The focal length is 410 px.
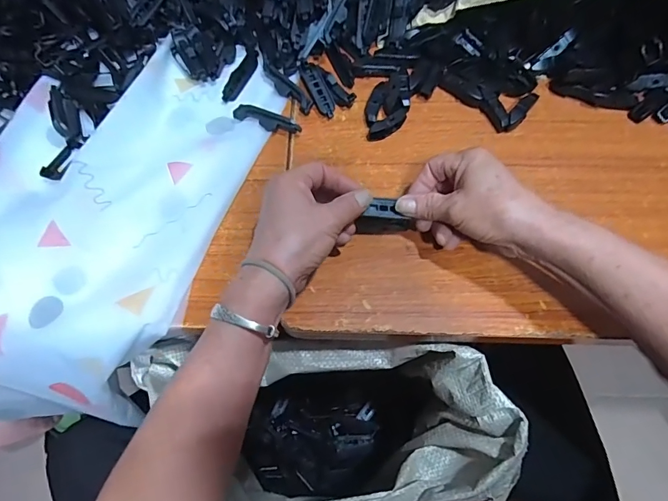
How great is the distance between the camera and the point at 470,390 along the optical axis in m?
0.398

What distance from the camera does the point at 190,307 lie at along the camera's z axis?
38.6 centimetres

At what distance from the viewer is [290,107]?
0.470 meters

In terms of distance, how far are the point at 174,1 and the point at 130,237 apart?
28.4 centimetres

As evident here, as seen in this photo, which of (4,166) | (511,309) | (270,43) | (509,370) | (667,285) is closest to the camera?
(667,285)

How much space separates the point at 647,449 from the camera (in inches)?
33.47

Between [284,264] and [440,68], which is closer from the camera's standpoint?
[284,264]

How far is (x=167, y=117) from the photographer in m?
0.463

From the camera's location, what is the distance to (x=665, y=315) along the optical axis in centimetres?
27.3

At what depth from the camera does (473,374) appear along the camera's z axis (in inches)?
15.64

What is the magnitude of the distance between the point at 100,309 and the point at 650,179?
54.5 cm

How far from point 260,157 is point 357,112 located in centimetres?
12.0

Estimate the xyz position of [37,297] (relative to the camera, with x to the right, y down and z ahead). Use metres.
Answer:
(-0.276, 0.045, 0.381)

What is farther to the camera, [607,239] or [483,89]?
[483,89]

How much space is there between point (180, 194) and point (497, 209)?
295 mm

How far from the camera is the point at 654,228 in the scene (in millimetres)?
402

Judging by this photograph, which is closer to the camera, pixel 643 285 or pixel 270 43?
pixel 643 285

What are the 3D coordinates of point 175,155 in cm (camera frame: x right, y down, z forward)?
(-16.4, -9.7, 43.4)

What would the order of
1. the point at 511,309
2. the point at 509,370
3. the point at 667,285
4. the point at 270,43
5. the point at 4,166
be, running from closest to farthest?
the point at 667,285 → the point at 511,309 → the point at 4,166 → the point at 270,43 → the point at 509,370

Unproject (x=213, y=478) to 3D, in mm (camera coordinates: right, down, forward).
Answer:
(-79, 150, 261)

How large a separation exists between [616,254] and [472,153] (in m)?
0.129

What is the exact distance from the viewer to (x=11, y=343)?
0.368 meters

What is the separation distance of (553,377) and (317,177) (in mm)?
390
